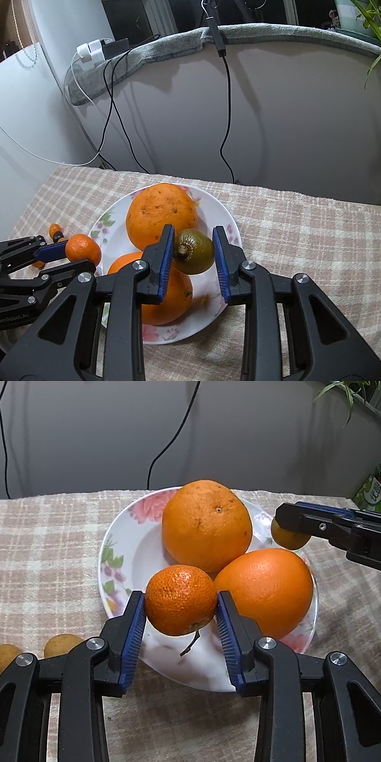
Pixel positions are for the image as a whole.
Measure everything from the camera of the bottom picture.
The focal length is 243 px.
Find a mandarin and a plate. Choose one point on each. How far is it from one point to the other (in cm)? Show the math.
Mandarin: pixel (180, 600), depth ≈ 10.3 cm
Plate: pixel (122, 549), depth ≈ 17.3 cm
Offset in the image plane ≈ 4.6 cm
Depth offset = 17.3 − 10.3 = 7.0 cm
Straight-line distance = √(offset in the image plane² + depth offset²) = √(4.6² + 7.0²) = 8.4 cm
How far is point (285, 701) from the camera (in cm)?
4.9
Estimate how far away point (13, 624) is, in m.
0.14
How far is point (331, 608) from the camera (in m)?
0.21
